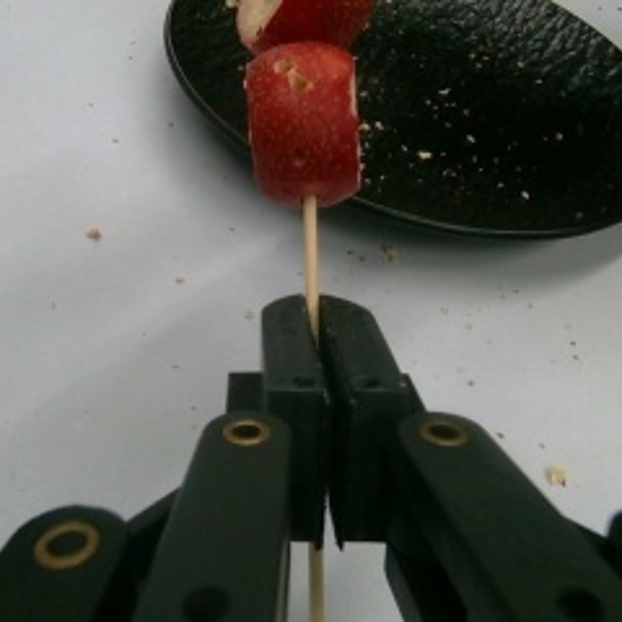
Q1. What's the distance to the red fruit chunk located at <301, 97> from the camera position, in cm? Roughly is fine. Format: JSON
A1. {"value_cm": 9}

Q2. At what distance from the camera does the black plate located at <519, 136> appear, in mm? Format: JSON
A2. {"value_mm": 227}

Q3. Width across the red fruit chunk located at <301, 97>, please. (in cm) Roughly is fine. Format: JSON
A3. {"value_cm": 2}

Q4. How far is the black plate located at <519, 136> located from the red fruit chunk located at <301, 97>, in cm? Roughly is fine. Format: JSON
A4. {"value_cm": 17}

